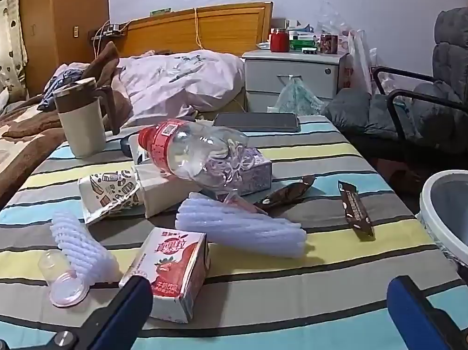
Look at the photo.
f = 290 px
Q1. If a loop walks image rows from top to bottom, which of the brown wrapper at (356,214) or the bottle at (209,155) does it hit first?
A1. The bottle

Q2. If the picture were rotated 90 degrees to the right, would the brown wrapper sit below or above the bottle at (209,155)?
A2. Below

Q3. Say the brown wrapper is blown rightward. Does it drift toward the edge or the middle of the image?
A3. The edge

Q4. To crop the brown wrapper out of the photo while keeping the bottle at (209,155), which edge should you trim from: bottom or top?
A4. Bottom

